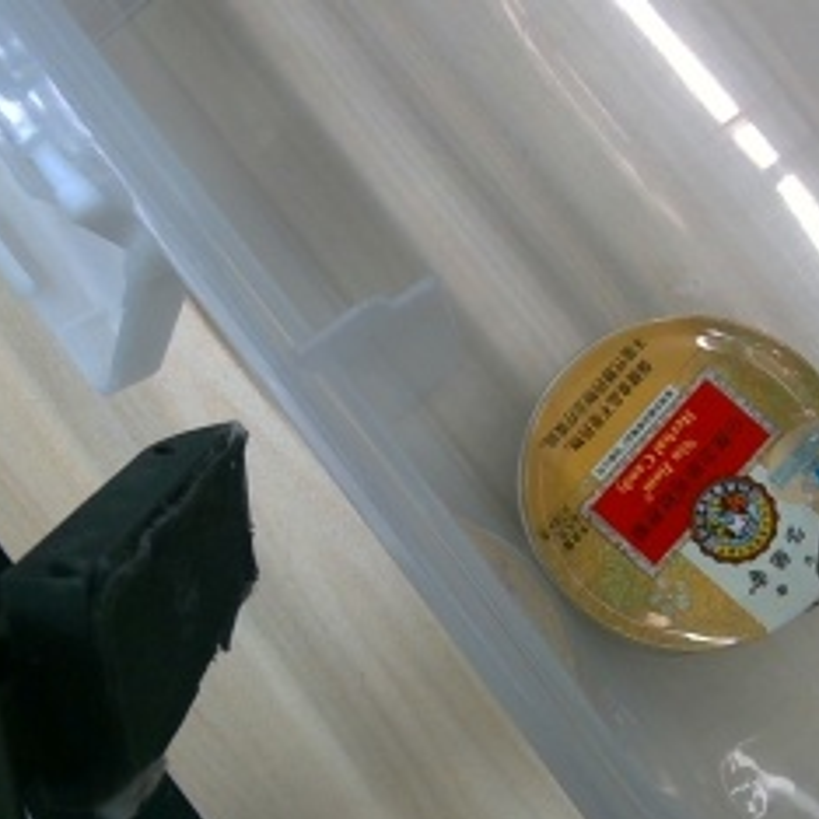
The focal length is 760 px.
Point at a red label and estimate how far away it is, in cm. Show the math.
Pixel: (712, 435)
Edge pixels: (622, 537), (738, 406)
Span in pixels = √((738 − 622)² + (537 − 406)²) = 175 px
Real span ≈ 3.6 cm
Depth = focal length × real span ÷ span in pixels = 760 × 3.6 ÷ 175 = 15.6 cm
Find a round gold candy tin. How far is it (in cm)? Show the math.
Pixel: (677, 467)
Edge pixels: (661, 644), (694, 317)
Span in pixels = √((694 − 661)² + (644 − 317)²) = 329 px
Real span ≈ 6.7 cm
Depth = focal length × real span ÷ span in pixels = 760 × 6.7 ÷ 329 = 15.5 cm
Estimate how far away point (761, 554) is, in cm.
15.4
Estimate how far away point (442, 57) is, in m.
0.19
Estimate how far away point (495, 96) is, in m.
0.19
